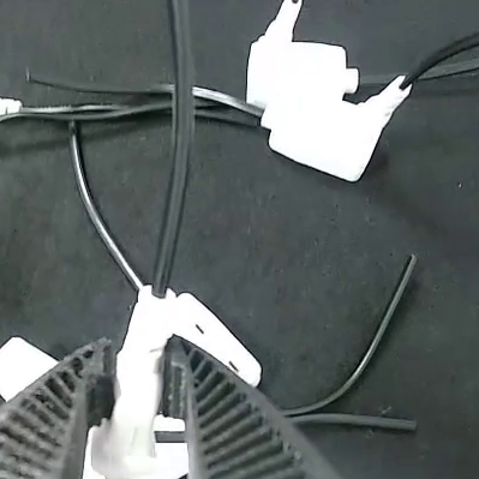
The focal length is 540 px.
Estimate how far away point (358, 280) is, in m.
0.253
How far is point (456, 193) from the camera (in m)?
0.264
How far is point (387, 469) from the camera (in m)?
0.223
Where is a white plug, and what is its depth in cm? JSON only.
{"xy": [330, 136], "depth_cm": 25.9}
